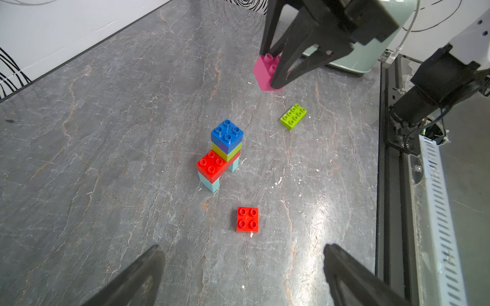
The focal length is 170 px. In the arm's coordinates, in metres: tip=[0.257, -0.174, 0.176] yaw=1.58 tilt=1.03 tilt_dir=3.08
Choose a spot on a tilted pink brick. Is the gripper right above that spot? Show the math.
Tilted pink brick: pixel (262, 74)
Spot straight below the gripper: (230, 260)
Gap right in the picture ≈ 0.024 m
Gap up in the picture ≈ 0.168 m
Picture right, in the arm's axes = (cos(yaw), sin(yaw)) = (cos(1.58), sin(1.58)) = (-0.009, 1.000)
Picture up, in the arm's axes = (-sin(yaw), cos(yaw)) = (-1.000, -0.009)
Move = gap right × picture right + gap up × picture up = 0.024 × (-0.009, 1.000) + 0.168 × (-1.000, -0.009) = (-0.168, 0.022) m
Goal = tip + move = (0.257, -0.174) + (-0.168, 0.022) = (0.089, -0.152) m
Length of the move = √((-0.168)² + 0.022²) = 0.169 m
Lined up (within 0.02 m)? 0.169 ≥ 0.02, so no
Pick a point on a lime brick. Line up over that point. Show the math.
Lime brick: pixel (293, 116)
Spot straight below the gripper: (230, 260)
Gap right in the picture ≈ 0.124 m
Gap up in the picture ≈ 0.249 m
Picture right, in the arm's axes = (cos(yaw), sin(yaw)) = (cos(1.58), sin(1.58)) = (-0.009, 1.000)
Picture up, in the arm's axes = (-sin(yaw), cos(yaw)) = (-1.000, -0.009)
Move = gap right × picture right + gap up × picture up = 0.124 × (-0.009, 1.000) + 0.249 × (-1.000, -0.009) = (-0.250, 0.122) m
Goal = tip + move = (0.257, -0.174) + (-0.250, 0.122) = (0.007, -0.052) m
Length of the move = √((-0.250)² + 0.122²) = 0.278 m
Lined up before moving (within 0.02 m)? 0.278 ≥ 0.02, so no
